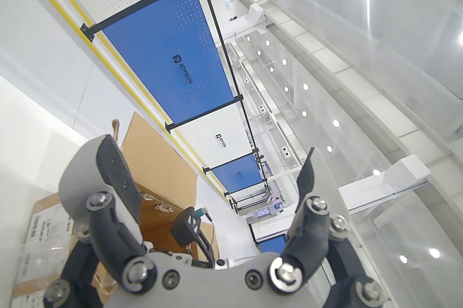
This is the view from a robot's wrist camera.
[request] Based on the image, is the blue board at (165,41) less than 200 cm across?
[A] Yes
[B] No
[reply] [A]
[request] To reach the blue board at (165,41), which is stationary, would the white shipping label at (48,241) move closer to the camera or farther from the camera?
[A] farther
[B] closer
[reply] [A]
[request] If someone slid the blue board at (165,41) over to the white shipping label, would it travel up or down in the frame?
[A] down
[B] up
[reply] [A]
